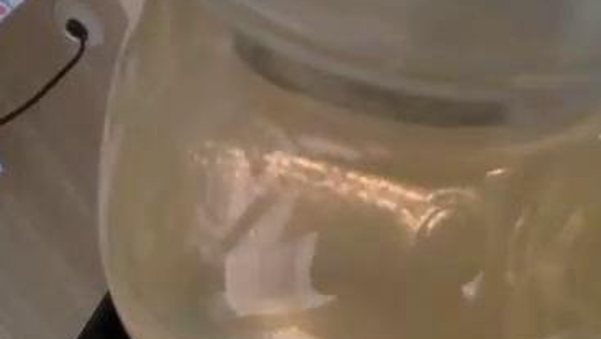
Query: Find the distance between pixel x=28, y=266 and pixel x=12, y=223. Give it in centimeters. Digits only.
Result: 3.5
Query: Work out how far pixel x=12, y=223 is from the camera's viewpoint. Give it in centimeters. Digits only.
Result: 40.3
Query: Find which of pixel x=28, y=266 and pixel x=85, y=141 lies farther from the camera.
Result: pixel x=85, y=141
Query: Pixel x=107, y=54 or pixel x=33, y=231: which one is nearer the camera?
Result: pixel x=33, y=231
